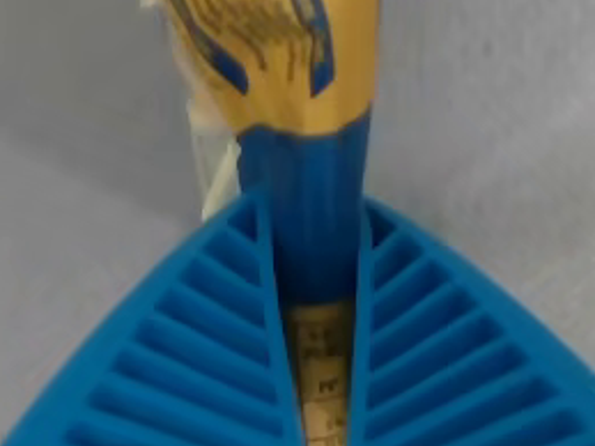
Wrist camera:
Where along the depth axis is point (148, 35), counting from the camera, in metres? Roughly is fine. 0.21
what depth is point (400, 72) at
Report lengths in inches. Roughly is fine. 8
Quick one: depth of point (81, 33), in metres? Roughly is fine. 0.21
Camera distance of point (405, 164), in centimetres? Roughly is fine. 21
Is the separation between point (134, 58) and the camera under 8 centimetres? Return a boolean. false
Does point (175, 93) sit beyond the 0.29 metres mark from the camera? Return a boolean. false
